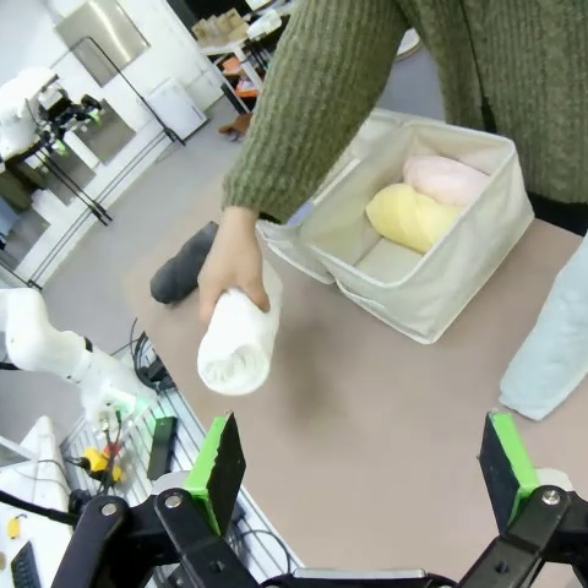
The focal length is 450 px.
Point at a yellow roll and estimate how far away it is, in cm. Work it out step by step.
Position in the image: (407, 217)
Opposite edges: (399, 243), (420, 193)
Size in the image = √((420 − 399)² + (243 − 193)²) = 54 px
Real size ≈ 8.8 cm
Depth = focal length × real size ÷ size in the image = 450 × 8.8 ÷ 54 = 73.3 cm
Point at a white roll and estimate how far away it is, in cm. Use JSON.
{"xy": [235, 348], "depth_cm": 48.7}
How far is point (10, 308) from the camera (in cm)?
73.1
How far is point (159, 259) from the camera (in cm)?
107.0
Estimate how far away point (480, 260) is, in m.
0.587
